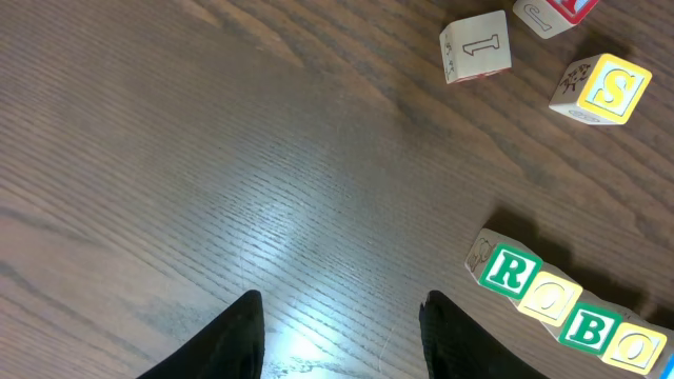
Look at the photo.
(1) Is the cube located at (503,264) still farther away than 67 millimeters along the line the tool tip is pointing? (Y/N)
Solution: Y
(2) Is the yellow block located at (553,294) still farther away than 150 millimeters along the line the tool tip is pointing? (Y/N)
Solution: N
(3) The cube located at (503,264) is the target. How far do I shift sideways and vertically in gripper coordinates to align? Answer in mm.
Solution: right by 99 millimeters and down by 58 millimeters
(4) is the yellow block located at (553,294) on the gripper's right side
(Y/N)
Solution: Y
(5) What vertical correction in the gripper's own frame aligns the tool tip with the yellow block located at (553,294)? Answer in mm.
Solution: down by 75 millimeters
